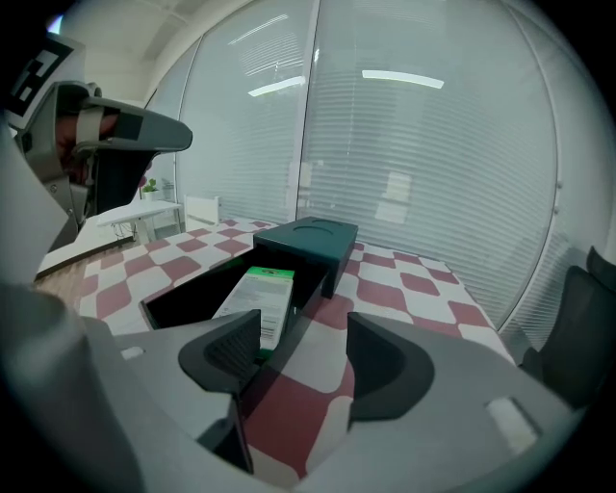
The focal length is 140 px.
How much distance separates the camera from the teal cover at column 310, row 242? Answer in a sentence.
The teal cover at column 310, row 242 sits about 23 cm away.
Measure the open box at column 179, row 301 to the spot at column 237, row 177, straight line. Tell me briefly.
Just about 63 cm.
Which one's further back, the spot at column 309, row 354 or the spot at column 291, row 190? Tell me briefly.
Looks like the spot at column 291, row 190.
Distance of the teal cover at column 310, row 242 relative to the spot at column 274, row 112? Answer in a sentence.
The distance is about 56 cm.
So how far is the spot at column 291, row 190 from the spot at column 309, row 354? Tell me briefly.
About 50 cm apart.
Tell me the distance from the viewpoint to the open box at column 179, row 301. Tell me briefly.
Approximately 12 cm.
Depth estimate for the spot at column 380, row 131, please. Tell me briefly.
Roughly 35 cm.
